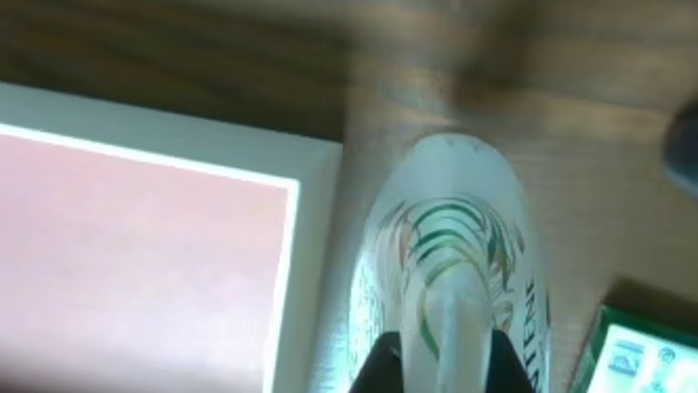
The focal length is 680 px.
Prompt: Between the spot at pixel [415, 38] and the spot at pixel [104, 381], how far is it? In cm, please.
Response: Approx. 22.7 centimeters.

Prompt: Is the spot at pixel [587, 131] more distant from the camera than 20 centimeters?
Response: Yes.

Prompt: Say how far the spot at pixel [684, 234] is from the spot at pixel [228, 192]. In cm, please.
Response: Approx. 21.5 centimeters.

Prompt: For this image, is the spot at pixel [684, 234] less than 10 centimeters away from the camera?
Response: No.

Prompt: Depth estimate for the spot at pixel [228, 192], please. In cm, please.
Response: Approx. 33.2 centimeters.

